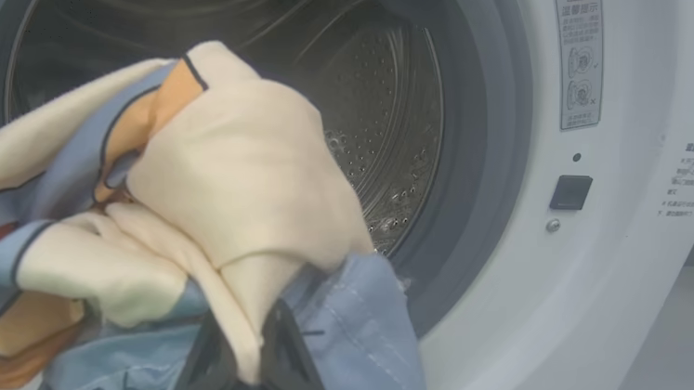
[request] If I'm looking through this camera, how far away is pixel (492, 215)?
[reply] It's about 28.5 cm away.
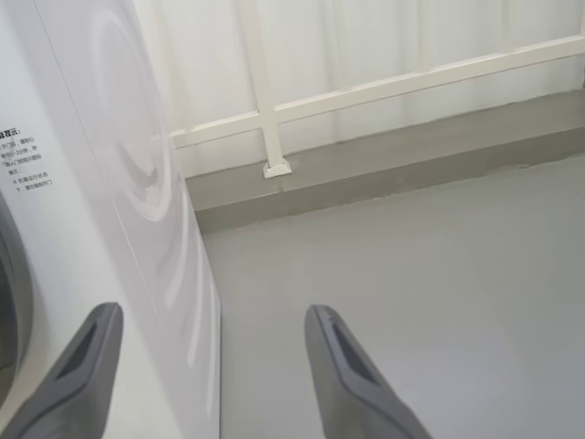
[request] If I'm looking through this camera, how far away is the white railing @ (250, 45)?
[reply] It's about 104.1 cm away.
